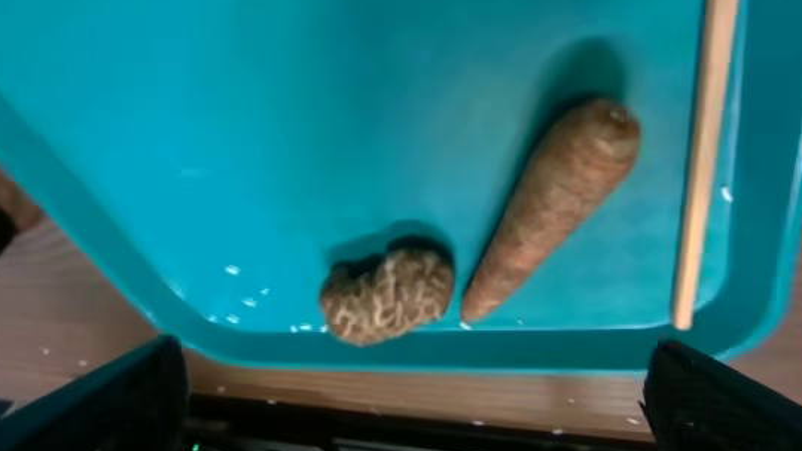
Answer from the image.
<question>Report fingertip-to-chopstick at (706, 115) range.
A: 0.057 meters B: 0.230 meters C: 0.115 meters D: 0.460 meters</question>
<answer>C: 0.115 meters</answer>
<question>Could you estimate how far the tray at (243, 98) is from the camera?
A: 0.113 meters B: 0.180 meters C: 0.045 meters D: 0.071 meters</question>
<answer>B: 0.180 meters</answer>
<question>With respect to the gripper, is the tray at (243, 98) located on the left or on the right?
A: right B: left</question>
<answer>B: left</answer>
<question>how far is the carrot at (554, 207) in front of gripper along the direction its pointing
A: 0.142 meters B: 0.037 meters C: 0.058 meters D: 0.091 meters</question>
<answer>C: 0.058 meters</answer>
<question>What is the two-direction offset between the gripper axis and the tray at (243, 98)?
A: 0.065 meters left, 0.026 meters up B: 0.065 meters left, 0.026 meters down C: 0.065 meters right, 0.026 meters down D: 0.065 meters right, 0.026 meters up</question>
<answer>A: 0.065 meters left, 0.026 meters up</answer>
